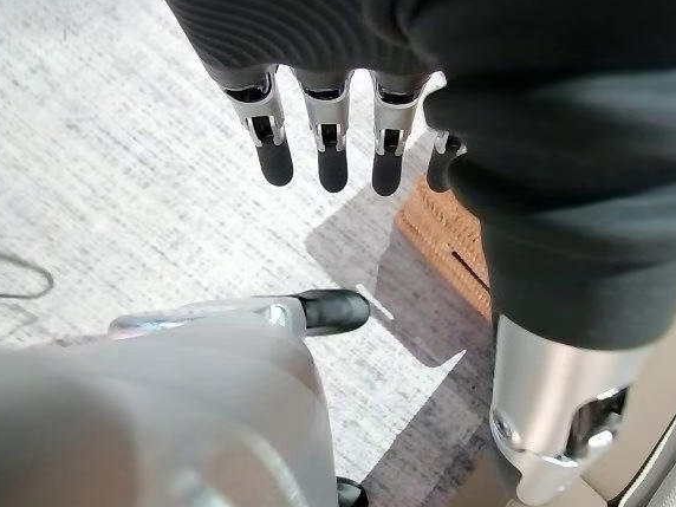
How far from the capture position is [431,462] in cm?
55.1

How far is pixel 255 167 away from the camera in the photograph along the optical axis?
1.913 ft

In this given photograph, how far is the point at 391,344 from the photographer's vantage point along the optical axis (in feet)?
1.862

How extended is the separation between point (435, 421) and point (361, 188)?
0.386 m

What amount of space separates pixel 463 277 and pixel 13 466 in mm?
525

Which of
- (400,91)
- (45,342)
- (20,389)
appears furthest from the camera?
(45,342)

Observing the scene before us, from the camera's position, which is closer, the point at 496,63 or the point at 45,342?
the point at 496,63

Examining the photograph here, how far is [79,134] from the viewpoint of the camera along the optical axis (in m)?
0.558

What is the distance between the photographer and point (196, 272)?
54.8 cm

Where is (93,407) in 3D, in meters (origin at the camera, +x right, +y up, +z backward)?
(-0.058, -0.036, -0.089)

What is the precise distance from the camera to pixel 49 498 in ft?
0.220

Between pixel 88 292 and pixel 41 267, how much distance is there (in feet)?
0.227

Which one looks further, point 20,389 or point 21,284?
point 21,284

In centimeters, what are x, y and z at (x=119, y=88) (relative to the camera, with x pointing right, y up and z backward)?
(-32.6, 24.8, -57.5)

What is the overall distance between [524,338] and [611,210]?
2.8 centimetres

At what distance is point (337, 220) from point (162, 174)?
26.8 centimetres

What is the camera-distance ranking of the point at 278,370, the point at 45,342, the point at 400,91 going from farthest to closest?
the point at 45,342 > the point at 278,370 > the point at 400,91

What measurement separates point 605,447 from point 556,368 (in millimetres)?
22

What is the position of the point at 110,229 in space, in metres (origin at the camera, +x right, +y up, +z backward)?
(-0.324, 0.034, -0.543)

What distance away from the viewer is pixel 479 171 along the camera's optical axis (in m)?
0.063

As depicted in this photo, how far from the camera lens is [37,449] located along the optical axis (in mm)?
74

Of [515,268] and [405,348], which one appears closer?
[515,268]

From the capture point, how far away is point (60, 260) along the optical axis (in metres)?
0.529
